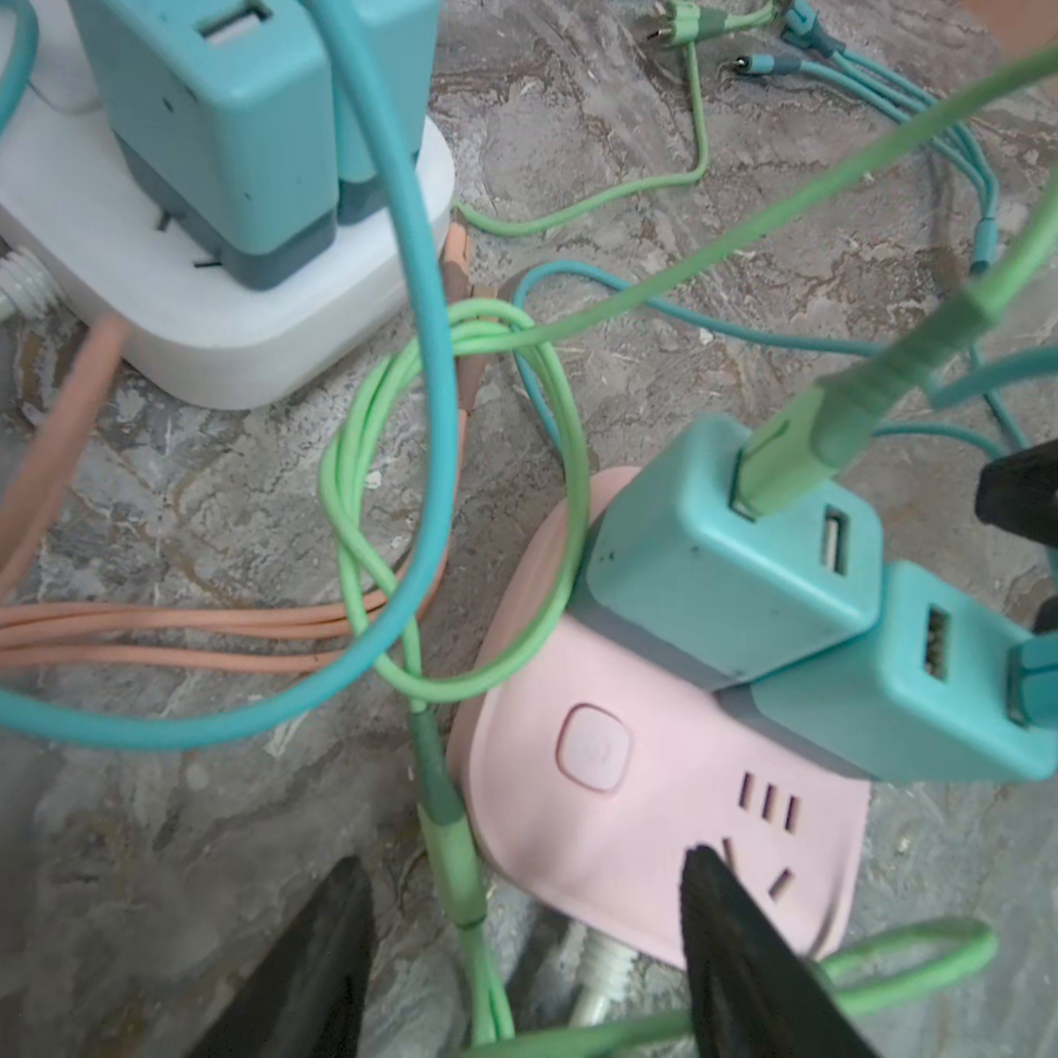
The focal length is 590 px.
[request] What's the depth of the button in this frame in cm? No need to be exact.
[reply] The button sits about 13 centimeters away.
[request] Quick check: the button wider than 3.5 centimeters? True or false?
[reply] False
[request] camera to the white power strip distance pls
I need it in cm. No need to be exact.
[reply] About 13 centimeters.
